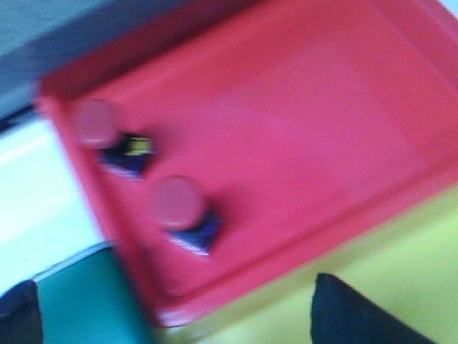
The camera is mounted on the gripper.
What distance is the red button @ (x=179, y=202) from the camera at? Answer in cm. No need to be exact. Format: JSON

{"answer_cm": 28}

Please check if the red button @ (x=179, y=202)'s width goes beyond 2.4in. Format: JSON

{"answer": false}

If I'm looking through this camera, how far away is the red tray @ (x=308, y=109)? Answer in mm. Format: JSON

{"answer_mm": 366}

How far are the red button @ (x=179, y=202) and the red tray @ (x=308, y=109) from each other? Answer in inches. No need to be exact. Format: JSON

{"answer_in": 6}

